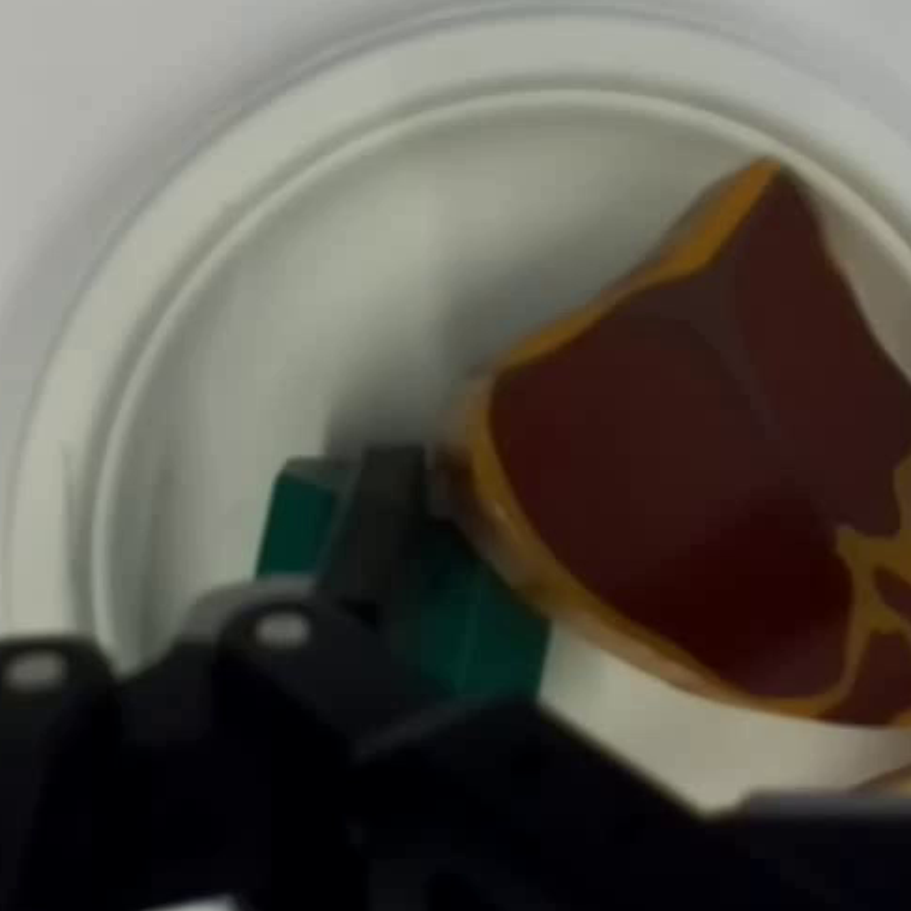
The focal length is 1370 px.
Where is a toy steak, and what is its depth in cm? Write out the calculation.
Position in the image: (715, 464)
Endpoints: (601, 298), (882, 729)
Apparent size = √((882 − 601)² + (729 − 298)²) = 515 px
Physical size ≈ 6.9 cm
Distance = focal length × physical size / apparent size = 1370 × 6.9 / 515 = 18.4 cm
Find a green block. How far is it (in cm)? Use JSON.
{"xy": [485, 627], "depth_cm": 18.3}
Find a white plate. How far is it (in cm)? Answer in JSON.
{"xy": [109, 335], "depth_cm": 18.8}
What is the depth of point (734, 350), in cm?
18.7
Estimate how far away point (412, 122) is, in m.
0.196
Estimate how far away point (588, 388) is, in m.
0.178
